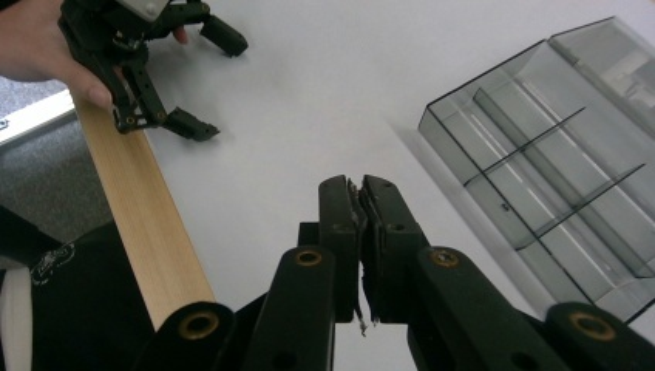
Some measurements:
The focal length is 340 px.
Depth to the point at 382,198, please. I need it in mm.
about 92 millimeters
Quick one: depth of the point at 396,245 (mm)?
about 77 millimeters
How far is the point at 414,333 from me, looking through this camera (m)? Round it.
about 0.07 meters
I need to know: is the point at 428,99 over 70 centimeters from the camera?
no
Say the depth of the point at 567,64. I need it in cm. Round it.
about 26 centimeters
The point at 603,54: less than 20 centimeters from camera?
no
